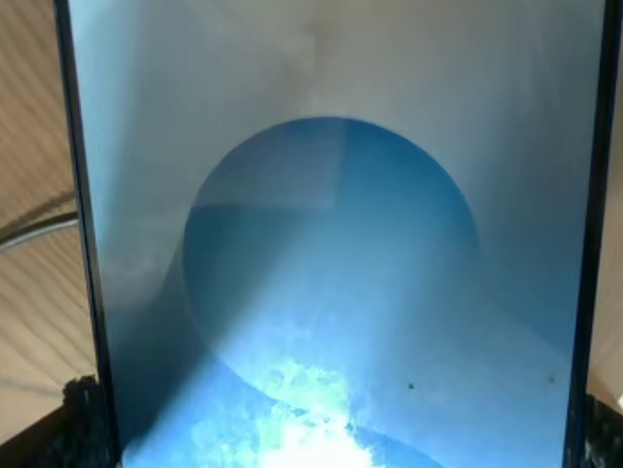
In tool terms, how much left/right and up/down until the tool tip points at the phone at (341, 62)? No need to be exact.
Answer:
right 0 centimeters; up 6 centimeters
